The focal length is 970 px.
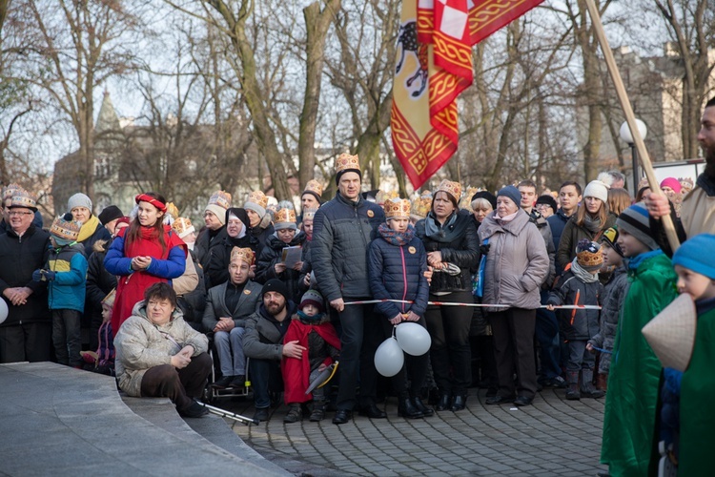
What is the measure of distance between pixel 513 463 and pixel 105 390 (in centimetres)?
348

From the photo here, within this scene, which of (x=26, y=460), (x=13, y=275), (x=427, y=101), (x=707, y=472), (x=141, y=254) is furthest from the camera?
(x=13, y=275)

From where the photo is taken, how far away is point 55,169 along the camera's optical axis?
35688 millimetres

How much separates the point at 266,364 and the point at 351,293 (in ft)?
3.77

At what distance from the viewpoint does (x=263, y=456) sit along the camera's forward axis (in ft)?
25.2

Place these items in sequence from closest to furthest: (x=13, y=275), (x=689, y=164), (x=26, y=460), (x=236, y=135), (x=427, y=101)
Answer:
1. (x=26, y=460)
2. (x=427, y=101)
3. (x=13, y=275)
4. (x=689, y=164)
5. (x=236, y=135)

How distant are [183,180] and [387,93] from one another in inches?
652

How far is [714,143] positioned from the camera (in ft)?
16.5

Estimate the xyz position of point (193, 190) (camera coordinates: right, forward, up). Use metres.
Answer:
(-6.51, 38.31, 1.90)

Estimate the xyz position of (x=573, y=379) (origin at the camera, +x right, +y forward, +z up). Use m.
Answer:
(2.22, 9.96, -1.45)

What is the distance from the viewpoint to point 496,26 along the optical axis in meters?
6.64

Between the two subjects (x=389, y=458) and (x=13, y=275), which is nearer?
(x=389, y=458)

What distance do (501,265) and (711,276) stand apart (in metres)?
5.30

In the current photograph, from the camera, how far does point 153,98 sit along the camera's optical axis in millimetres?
35812

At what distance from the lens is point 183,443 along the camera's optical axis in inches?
242

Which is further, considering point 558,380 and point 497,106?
point 497,106

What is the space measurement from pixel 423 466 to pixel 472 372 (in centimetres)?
410

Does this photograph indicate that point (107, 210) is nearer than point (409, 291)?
No

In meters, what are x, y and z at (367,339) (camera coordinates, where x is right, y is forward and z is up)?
(0.10, 9.49, -0.99)

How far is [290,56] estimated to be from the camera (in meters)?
29.0

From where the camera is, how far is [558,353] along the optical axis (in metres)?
10.8

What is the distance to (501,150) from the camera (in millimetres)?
27328

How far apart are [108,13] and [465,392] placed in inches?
696
